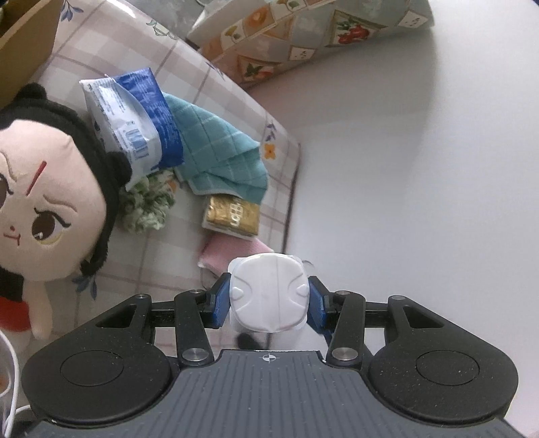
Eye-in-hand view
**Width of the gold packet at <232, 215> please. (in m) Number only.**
0.05

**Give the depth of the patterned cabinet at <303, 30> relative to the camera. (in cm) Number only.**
43

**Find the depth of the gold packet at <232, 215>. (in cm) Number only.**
32

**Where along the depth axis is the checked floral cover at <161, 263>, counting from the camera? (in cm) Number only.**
28

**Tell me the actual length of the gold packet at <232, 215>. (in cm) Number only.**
7

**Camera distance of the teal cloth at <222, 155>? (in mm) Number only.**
299

